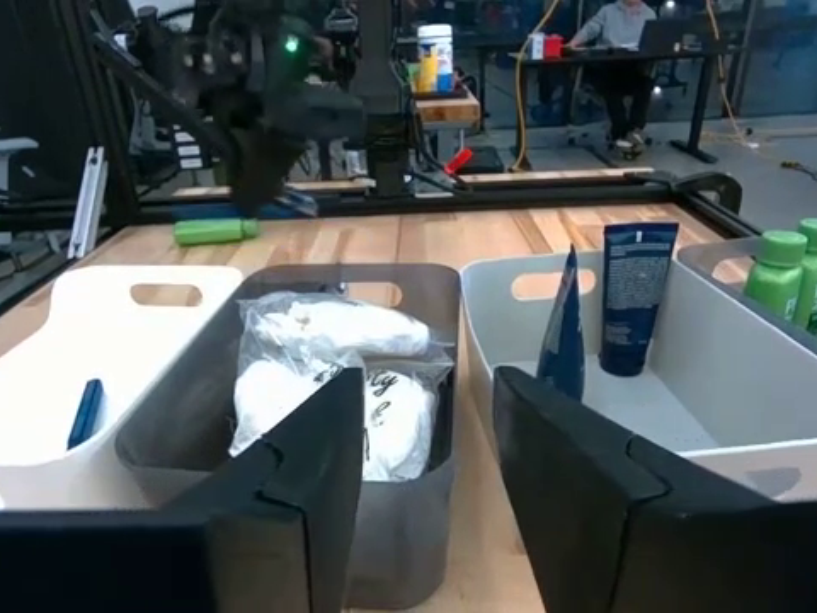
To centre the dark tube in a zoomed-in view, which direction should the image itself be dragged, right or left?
left
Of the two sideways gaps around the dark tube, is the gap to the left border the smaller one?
no
